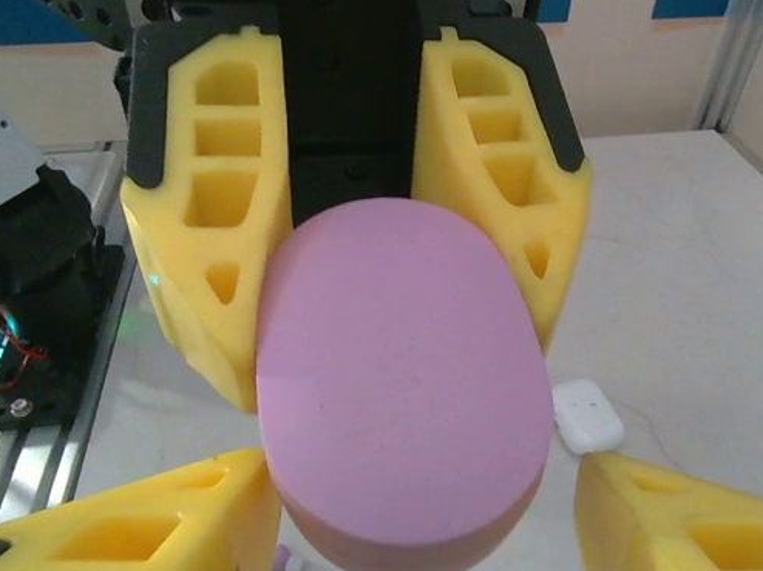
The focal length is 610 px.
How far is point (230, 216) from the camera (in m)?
0.10
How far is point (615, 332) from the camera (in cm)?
52.4
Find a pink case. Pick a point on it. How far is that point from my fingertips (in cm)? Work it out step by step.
Where the fingertips would meet: pixel (428, 479), depth ~ 9.4 cm
Pink case: pixel (393, 371), depth ~ 8.4 cm
Forward = object depth - fingertip depth = 8.4 - 9.4 = -1.0 cm
Right of the fingertips ~ -0.5 cm
Down from the fingertips ~ -1.9 cm
Distance = sqrt(forward**2 + right**2 + down**2) = sqrt((-1.0)**2 + (-0.5)**2 + (-1.9)**2) = 2.2 cm
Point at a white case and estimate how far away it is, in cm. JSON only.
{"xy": [589, 417], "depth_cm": 43.5}
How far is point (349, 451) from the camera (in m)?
0.08
